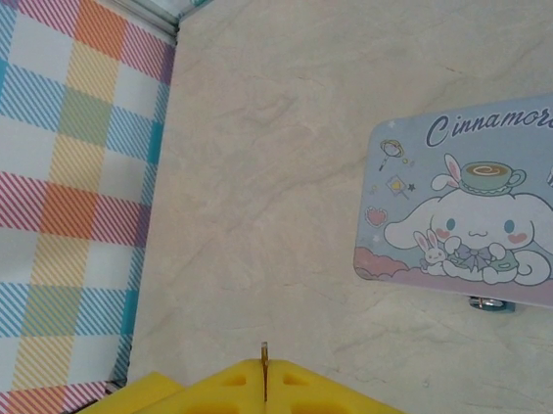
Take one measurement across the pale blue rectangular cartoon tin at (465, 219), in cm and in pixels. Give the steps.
Real span ≈ 12.7 cm
Opposite edges: (465, 109), (465, 294)
Span in the image = 294 − 109 = 185 px
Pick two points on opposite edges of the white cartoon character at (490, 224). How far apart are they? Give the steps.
Real span ≈ 7.6 cm
Opposite edges: (462, 278), (520, 170)
Span in the image = √((520 − 462)² + (278 − 170)²) = 123 px
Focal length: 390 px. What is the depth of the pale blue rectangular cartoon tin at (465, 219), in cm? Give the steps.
Distance from the camera = focal length × real span ÷ span in the image = 390 × 12.7 ÷ 185 = 26.8 cm
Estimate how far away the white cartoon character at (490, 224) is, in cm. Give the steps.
Distance from the camera = focal length × real span ÷ span in the image = 390 × 7.6 ÷ 123 = 24.1 cm
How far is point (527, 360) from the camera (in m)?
0.280
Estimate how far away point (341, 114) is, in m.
0.435
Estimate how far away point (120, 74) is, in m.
0.741
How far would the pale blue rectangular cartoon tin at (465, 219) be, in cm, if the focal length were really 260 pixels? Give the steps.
Distance from the camera = focal length × real span ÷ span in the image = 260 × 12.7 ÷ 185 = 17.8 cm
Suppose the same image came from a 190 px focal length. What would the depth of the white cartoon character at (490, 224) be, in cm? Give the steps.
Distance from the camera = focal length × real span ÷ span in the image = 190 × 7.6 ÷ 123 = 11.7 cm
